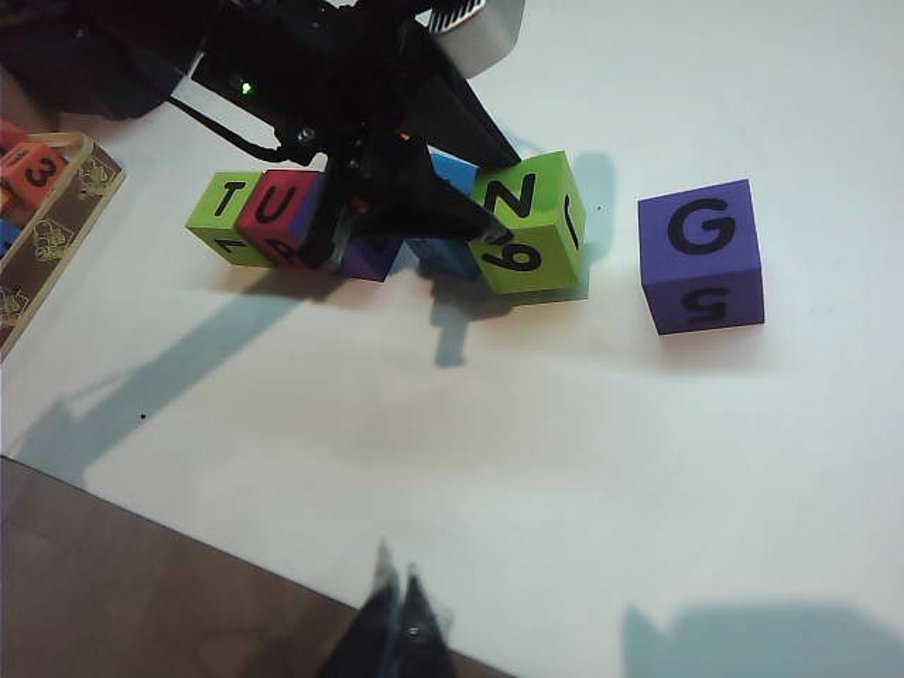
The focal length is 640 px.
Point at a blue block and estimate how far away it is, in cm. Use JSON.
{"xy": [444, 254], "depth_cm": 38.7}
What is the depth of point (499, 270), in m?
0.354
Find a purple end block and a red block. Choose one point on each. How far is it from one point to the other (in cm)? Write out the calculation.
Purple end block: pixel (701, 271), depth ≈ 28.7 cm
Red block: pixel (274, 219), depth ≈ 43.3 cm
Gap in the image plane ≈ 23.7 cm
Depth gap = 43.3 - 28.7 = 14.6 cm
Total distance = √(gap in the image plane² + depth gap²) = √(23.7² + 14.6²) = 27.8 cm
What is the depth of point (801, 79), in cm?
37.5
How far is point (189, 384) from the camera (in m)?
0.465
